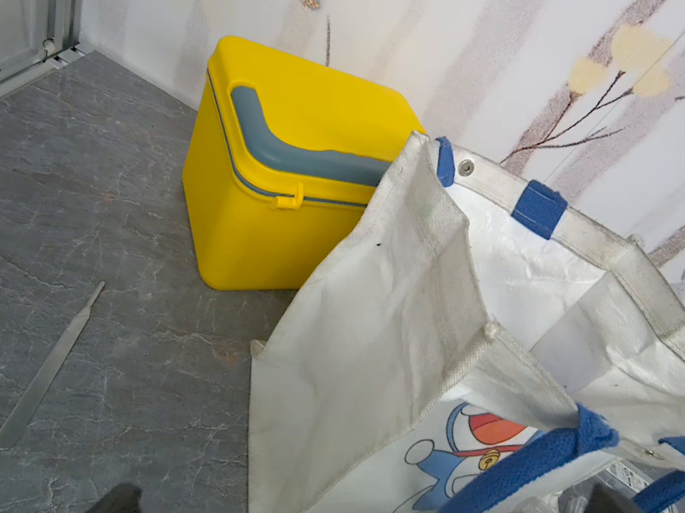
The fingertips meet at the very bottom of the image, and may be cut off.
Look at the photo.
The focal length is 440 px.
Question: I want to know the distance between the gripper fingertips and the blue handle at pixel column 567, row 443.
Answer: 137 mm.

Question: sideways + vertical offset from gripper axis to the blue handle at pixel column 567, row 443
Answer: Right 89 mm, then down 69 mm.

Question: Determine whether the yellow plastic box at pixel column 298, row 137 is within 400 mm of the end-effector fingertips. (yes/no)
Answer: Yes.

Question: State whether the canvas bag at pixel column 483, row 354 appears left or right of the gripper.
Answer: Right.

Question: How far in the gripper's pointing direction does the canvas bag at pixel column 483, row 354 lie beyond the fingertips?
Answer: 78 mm.

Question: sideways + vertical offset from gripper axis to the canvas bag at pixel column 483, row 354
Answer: Right 47 mm, then down 25 mm.

